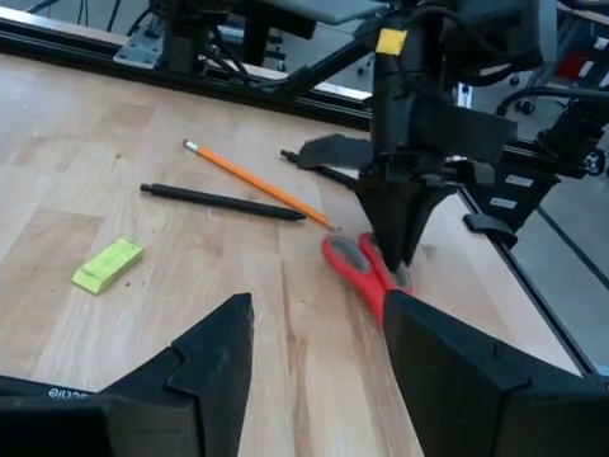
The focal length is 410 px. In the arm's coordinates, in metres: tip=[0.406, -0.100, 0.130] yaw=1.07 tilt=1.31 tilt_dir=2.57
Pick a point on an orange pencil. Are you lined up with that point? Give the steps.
Orange pencil: at (199, 150)
Going straight down, the gripper lands: below the picture
Offset right in the picture ≈ -0.064 m
Offset up in the picture ≈ 0.317 m
Picture right, in the arm's axes = (cos(yaw), sin(yaw)) = (cos(1.07), sin(1.07)) = (0.480, 0.877)
Picture up, in the arm's axes = (-sin(yaw), cos(yaw)) = (-0.877, 0.480)
Move = offset right × picture right + offset up × picture up = -0.064 × (0.480, 0.877) + 0.317 × (-0.877, 0.480) = (-0.309, 0.096) m
Goal = tip + move = (0.406, -0.100) + (-0.309, 0.096) = (0.097, -0.004) m
Length of the move = √((-0.309)² + 0.096²) = 0.324 m
Lined up (within 0.02 m)? 0.324 ≥ 0.02, so no
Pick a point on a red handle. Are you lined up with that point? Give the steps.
Red handle: at (352, 264)
Going straight down, the gripper lands: below the picture
Offset right in the picture ≈ 0.084 m
Offset up in the picture ≈ 0.183 m
Picture right, in the arm's axes = (cos(yaw), sin(yaw)) = (cos(1.07), sin(1.07)) = (0.480, 0.877)
Picture up, in the arm's axes = (-sin(yaw), cos(yaw)) = (-0.877, 0.480)
Move = offset right × picture right + offset up × picture up = 0.084 × (0.480, 0.877) + 0.183 × (-0.877, 0.480) = (-0.120, 0.162) m
Goal = tip + move = (0.406, -0.100) + (-0.120, 0.162) = (0.286, 0.062) m
Length of the move = √((-0.120)² + 0.162²) = 0.202 m
Lined up (within 0.02 m)? 0.202 ≥ 0.02, so no
